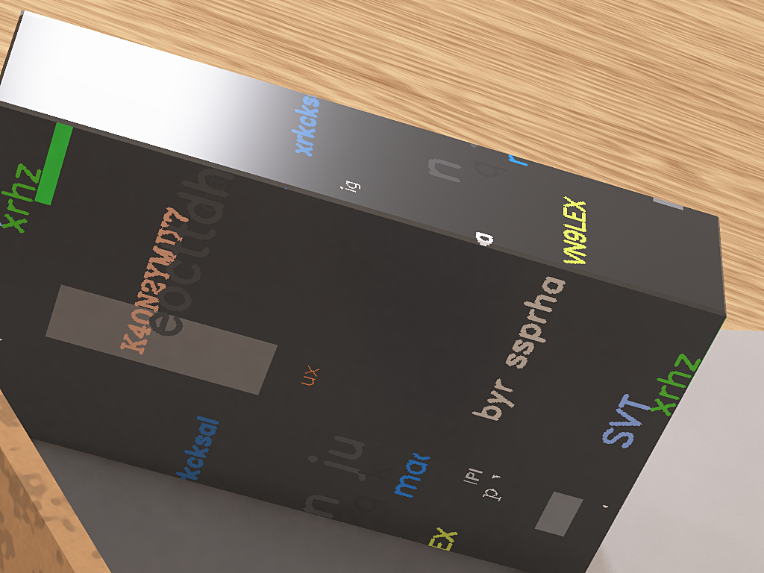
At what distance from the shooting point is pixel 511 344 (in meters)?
0.557

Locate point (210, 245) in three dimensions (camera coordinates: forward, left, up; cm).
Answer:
(54.3, 4.0, 1.0)

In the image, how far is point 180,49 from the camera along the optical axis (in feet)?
6.673

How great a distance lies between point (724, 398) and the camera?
2.247ft

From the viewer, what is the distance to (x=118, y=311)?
55.8 centimetres

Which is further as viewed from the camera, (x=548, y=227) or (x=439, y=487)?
(x=439, y=487)

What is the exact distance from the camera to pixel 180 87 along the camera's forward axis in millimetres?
546

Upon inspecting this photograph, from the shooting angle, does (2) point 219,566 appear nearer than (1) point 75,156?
No

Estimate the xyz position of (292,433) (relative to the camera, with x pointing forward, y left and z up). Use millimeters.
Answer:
(580, 22, -36)

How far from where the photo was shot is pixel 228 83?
0.553 meters

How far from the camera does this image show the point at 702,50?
2.303 meters

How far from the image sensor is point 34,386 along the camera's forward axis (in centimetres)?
57.5

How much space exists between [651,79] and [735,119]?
0.088m

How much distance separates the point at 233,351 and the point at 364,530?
67 millimetres

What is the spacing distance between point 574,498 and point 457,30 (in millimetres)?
1631

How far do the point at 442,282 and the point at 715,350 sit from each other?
0.178 meters

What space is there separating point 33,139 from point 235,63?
152.7 centimetres

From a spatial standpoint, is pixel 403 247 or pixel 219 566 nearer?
pixel 403 247

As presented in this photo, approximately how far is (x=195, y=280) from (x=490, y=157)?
3.02 inches

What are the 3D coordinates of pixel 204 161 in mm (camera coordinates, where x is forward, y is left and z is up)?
(529, 40, 28)

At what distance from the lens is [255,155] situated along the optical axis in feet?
1.757
